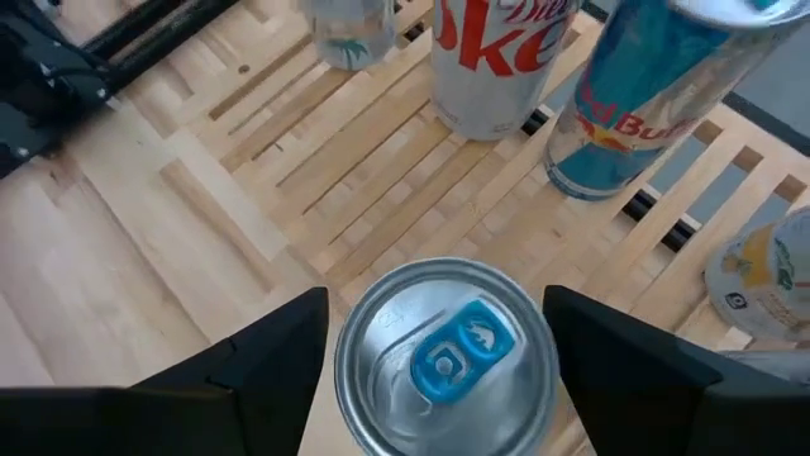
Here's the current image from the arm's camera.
the silver Diet Coke can at (496,36) left-right offset from the gripper axis (inches; use signs: + is right): 1.1
range to the silver Diet Coke can at (496,36) (inches): 6.7
Up/down to aim the jaws at the silver Diet Coke can at (496,36) (camera frame): up
fingers to the tall white can at (757,270) forward along the gripper's pointing direction (inches): 2.8
the tall white can at (757,270) left/right from fingers (inches; count right as positive): 5.9
